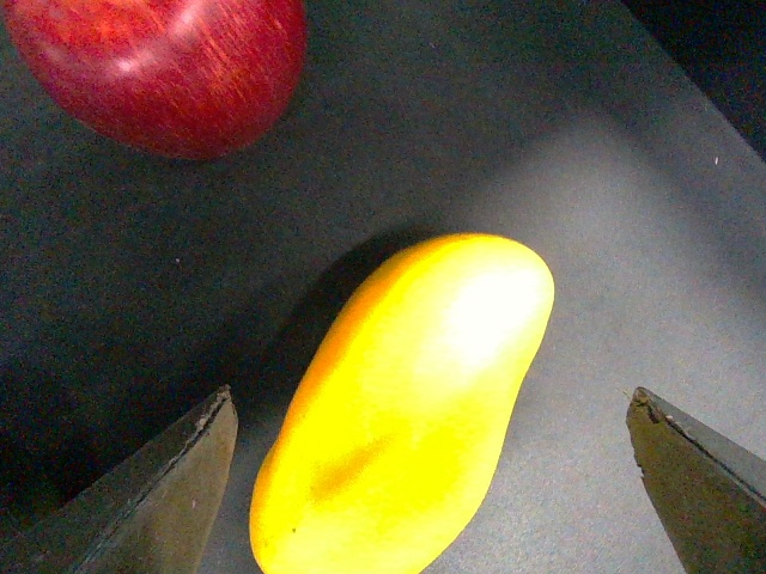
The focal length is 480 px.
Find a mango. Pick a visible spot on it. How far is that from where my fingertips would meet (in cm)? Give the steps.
Where the fingertips would meet: pixel (421, 399), depth: about 10.0 cm
Mango: pixel (378, 466), depth: about 11.7 cm
Forward = object depth - fingertip depth = 11.7 - 10.0 = 1.7 cm
Right of the fingertips: about -0.9 cm
Down from the fingertips: about 2.1 cm
Total distance = sqrt(forward^2 + right^2 + down^2) = sqrt(1.7^2 + (-0.9)^2 + 2.1^2) = 2.8 cm
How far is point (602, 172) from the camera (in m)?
0.19
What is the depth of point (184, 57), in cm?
11.8
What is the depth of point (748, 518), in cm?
7.1
